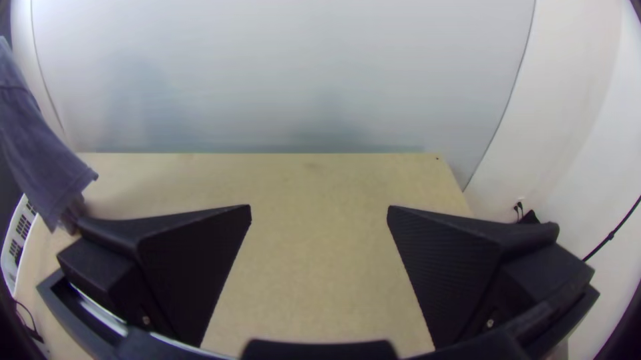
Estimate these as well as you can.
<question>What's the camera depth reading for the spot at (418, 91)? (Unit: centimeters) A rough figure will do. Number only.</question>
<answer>54</answer>
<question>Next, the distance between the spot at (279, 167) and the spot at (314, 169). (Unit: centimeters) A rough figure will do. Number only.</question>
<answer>7</answer>
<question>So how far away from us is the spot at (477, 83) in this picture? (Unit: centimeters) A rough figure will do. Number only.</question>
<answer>51</answer>
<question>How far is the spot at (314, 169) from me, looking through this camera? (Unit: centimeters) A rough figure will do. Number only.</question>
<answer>47</answer>
